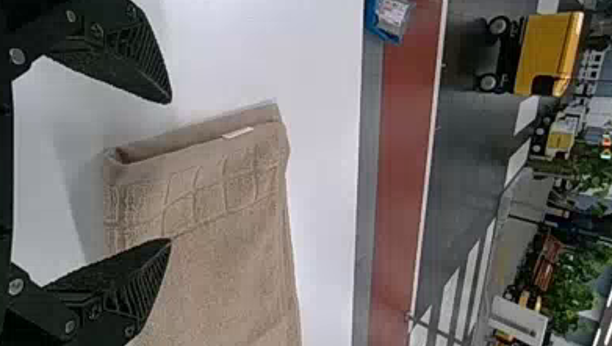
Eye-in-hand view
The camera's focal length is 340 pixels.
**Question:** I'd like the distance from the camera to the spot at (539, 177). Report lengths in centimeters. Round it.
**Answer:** ~798 centimeters.

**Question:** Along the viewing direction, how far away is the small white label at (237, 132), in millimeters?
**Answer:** ~291 millimeters.

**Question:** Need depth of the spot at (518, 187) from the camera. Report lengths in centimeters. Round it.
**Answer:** ~678 centimeters.

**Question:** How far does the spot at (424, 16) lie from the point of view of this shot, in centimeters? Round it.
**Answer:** ~232 centimeters.

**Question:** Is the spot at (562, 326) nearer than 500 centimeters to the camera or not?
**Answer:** No.

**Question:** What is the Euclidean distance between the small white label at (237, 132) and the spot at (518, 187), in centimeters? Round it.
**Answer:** ~778 centimeters.

